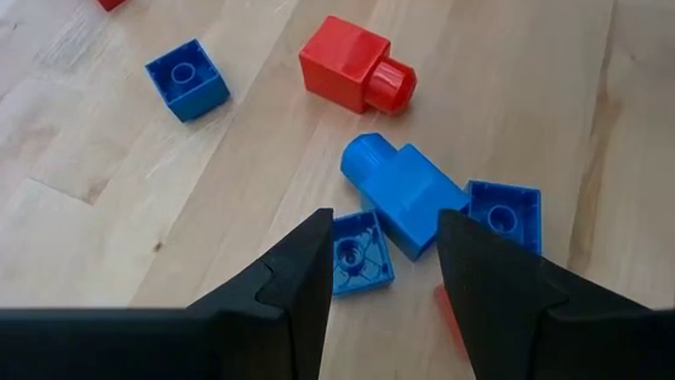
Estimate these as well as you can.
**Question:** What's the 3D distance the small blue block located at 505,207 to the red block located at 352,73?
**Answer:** They're about 3.8 in apart.

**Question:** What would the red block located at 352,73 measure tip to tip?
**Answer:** About 2.3 in.

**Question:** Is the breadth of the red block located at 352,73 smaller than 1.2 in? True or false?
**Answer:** False.

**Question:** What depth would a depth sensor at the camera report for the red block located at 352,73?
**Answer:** That's 7.8 in.

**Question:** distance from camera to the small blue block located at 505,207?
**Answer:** The depth is 6.9 in.

